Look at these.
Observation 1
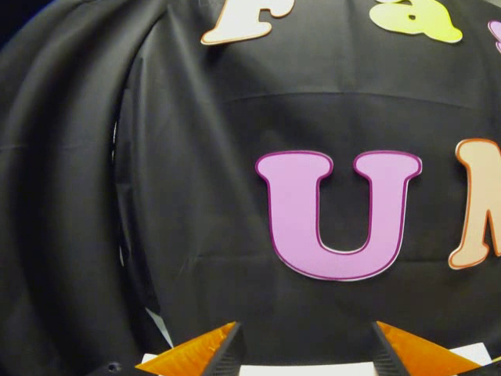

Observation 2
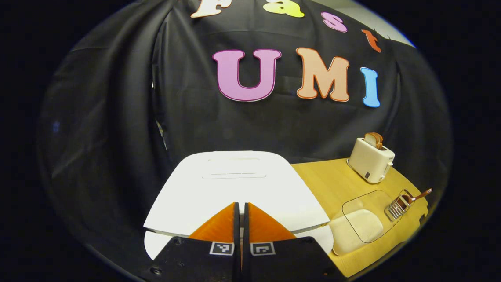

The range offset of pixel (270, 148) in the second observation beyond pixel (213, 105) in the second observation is 11.1cm.
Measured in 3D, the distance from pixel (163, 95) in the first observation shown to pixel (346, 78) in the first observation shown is 35.5cm.
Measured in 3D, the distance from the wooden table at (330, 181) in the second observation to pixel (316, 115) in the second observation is 35.8cm.
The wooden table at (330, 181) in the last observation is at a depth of 47.1cm.
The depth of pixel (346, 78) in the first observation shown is 40.0cm.
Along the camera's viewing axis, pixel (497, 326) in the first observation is 29.4cm out.
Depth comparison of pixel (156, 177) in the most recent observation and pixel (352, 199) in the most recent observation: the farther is pixel (156, 177) in the most recent observation.
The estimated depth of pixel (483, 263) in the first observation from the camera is 32.4cm.
